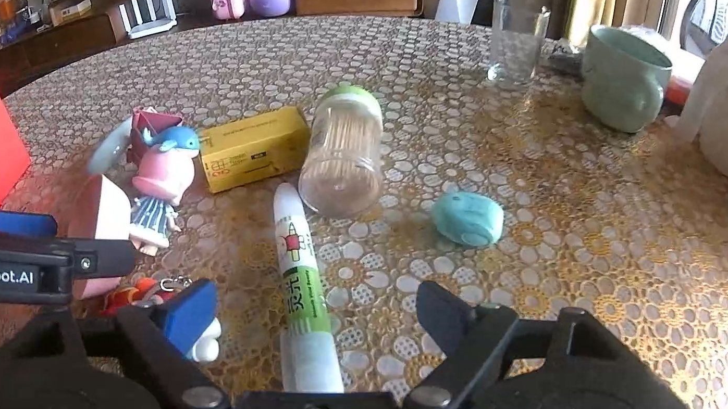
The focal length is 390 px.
Wider than 8 centimetres? I mean the toothpick jar. Answer: no
Tell me which of the toothpick jar and the glue stick sits nearer to the lens. Answer: the glue stick
